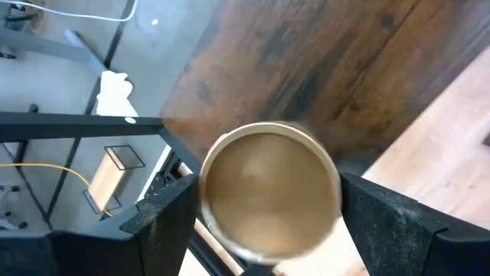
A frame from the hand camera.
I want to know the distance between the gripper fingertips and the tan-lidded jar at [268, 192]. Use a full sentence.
Distance from the claw tips to the tan-lidded jar at [268, 192] is estimated at 5 mm.
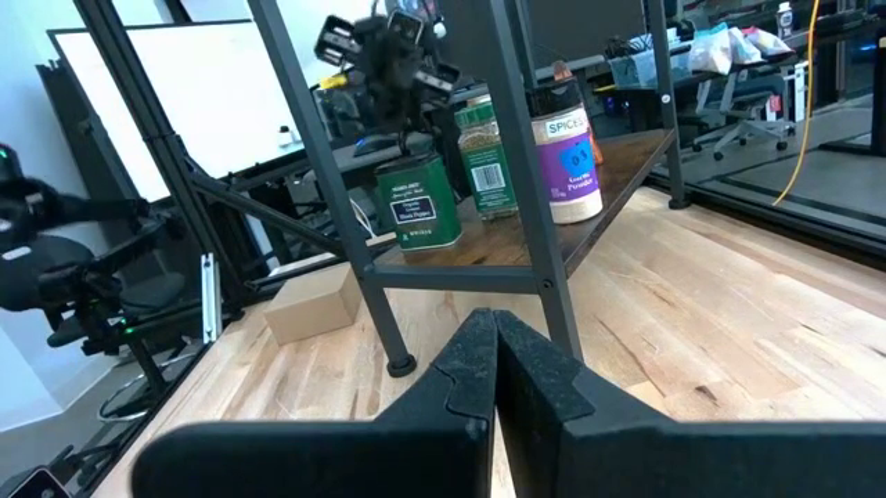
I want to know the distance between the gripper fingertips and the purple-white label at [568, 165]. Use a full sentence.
Distance from the claw tips to the purple-white label at [568, 165] is estimated at 270 mm.
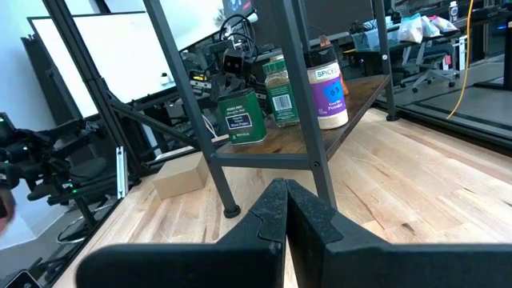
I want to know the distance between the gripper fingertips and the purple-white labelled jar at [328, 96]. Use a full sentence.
Distance from the claw tips to the purple-white labelled jar at [328, 96] is estimated at 269 mm.
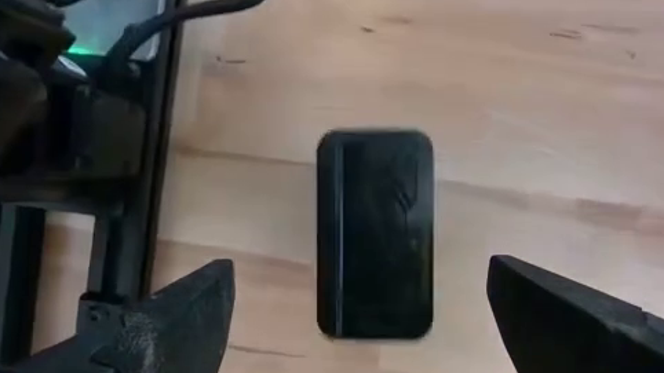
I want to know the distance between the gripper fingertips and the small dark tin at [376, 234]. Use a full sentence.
Distance from the claw tips to the small dark tin at [376, 234] is estimated at 16 mm.
